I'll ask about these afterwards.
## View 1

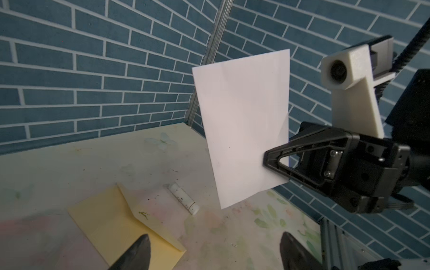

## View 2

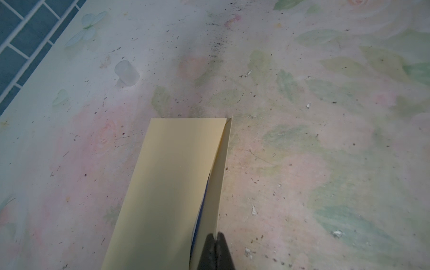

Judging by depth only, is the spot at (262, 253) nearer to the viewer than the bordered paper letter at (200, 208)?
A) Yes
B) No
A
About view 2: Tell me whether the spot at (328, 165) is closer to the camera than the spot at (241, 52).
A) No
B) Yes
B
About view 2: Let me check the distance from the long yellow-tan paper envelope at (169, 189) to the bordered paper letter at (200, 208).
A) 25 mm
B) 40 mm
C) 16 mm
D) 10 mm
B
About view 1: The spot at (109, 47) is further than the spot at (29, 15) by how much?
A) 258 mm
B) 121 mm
B
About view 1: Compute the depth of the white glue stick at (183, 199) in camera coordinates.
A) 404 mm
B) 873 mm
A
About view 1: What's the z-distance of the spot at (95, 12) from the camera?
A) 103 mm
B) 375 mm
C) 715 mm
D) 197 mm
B
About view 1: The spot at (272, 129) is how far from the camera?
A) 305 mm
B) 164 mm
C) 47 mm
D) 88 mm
B
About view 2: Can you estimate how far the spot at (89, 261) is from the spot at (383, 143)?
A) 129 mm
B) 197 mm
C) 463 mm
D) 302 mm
D
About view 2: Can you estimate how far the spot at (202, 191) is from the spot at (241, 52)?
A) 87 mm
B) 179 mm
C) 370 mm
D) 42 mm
B
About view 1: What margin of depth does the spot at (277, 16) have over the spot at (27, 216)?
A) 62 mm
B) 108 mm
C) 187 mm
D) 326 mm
D
